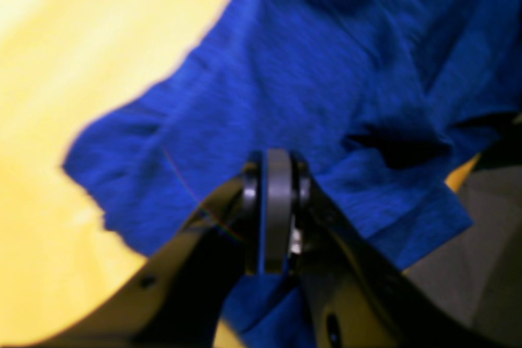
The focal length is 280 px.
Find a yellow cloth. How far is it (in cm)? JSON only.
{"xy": [3, 157], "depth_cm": 14.7}
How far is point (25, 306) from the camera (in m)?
0.141
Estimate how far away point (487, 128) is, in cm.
19.5
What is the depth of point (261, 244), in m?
0.098
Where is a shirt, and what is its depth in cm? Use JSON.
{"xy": [313, 104], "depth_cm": 15.2}
